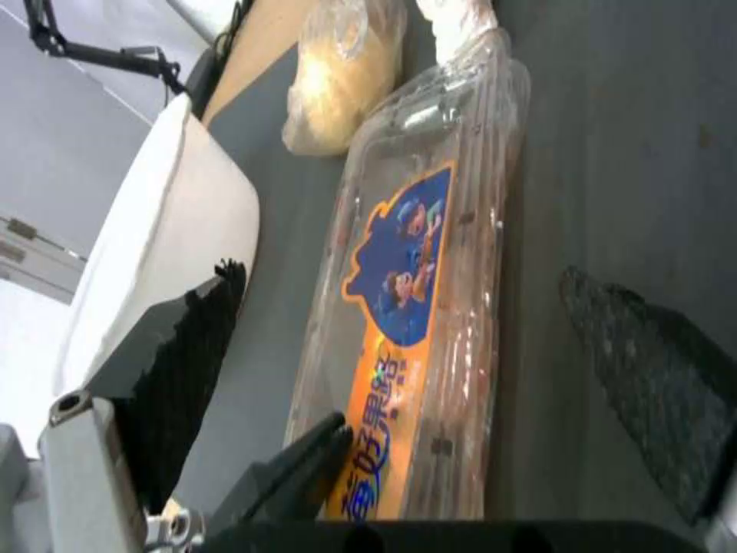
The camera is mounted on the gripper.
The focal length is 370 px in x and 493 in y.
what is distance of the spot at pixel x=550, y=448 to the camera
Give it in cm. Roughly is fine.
13
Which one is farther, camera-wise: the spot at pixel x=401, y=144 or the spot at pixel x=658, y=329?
spot at pixel x=401, y=144
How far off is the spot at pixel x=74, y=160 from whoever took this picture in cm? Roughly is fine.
97
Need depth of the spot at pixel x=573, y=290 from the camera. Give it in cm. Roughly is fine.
11
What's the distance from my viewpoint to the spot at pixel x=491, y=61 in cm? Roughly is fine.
17
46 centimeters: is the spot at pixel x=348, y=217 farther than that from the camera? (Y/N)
N
